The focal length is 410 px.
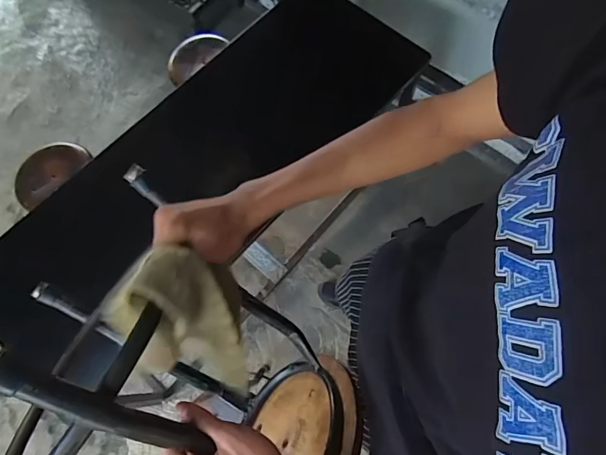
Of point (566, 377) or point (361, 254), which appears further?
point (361, 254)

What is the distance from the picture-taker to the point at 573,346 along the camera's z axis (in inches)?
8.81

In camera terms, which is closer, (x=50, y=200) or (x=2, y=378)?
(x=2, y=378)

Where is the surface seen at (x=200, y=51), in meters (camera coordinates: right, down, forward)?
(-0.349, -0.602, 1.398)

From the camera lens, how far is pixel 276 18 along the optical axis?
1.19 m

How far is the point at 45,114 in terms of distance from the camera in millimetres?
1807

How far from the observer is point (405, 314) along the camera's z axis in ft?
1.43

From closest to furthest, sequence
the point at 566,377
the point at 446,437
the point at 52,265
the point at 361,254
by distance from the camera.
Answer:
1. the point at 566,377
2. the point at 446,437
3. the point at 52,265
4. the point at 361,254

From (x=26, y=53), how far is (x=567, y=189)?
7.558 feet

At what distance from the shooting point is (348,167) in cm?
45.4

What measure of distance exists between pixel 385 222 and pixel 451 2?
75.9 centimetres

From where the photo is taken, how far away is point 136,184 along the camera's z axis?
0.48 metres

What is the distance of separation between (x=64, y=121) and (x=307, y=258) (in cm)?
123.1

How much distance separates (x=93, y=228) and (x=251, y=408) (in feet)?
1.85

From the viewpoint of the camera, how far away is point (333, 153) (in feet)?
1.46

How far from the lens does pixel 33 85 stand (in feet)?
6.00

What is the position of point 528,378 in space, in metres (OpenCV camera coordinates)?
(0.138, 0.092, 0.251)

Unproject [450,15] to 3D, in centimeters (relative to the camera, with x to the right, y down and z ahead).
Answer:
(46.2, -66.3, 128.3)

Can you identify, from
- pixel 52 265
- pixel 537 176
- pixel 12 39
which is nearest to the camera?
pixel 537 176

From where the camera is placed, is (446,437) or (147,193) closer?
(446,437)

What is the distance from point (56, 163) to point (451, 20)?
1327 mm

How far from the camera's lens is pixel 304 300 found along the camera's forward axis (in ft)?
4.98
